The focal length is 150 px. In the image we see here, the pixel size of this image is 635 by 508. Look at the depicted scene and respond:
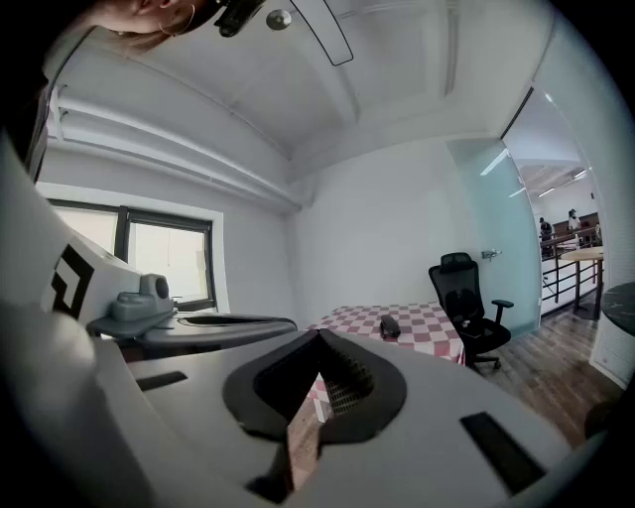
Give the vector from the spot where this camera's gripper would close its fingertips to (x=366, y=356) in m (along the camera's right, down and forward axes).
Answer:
(0.030, -0.004, -0.044)

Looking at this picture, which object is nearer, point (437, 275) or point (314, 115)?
point (437, 275)

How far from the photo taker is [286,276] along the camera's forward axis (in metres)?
2.110

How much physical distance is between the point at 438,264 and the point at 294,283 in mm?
1861

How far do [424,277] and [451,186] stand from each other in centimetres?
107.0

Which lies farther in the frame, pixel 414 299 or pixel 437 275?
pixel 414 299

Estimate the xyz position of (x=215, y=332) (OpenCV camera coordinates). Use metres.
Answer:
(-0.062, 0.047, 0.074)

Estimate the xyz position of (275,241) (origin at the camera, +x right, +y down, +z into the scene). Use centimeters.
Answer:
(-60.4, -18.2, 202.3)

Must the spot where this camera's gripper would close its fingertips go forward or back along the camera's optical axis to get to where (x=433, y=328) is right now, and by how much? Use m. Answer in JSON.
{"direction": "forward", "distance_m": 0.462}

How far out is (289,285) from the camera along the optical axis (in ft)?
7.005

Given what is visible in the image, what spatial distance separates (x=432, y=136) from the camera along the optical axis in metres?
1.296

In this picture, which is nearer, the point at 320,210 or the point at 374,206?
the point at 374,206

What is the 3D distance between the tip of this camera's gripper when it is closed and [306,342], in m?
0.023

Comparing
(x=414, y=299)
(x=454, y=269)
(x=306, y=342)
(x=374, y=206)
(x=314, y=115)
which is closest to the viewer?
(x=306, y=342)

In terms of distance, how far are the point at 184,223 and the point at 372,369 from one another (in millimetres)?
1836

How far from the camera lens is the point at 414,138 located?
4.836ft

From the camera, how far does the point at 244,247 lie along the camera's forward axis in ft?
5.088

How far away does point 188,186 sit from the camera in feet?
3.446

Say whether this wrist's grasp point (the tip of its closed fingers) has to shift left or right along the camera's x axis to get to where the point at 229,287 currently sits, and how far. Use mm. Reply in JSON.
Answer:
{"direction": "left", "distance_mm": 861}

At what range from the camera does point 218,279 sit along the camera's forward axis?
1.354 m

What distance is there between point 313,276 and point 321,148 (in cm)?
201.6

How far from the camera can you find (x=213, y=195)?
128.4cm

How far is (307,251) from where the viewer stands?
208.3cm

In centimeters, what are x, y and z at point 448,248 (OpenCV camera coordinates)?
(137.4, -6.6, 129.3)

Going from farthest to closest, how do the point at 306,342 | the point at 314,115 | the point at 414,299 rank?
the point at 314,115 → the point at 414,299 → the point at 306,342

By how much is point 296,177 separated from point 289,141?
786mm

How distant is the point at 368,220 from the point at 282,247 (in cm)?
124.1
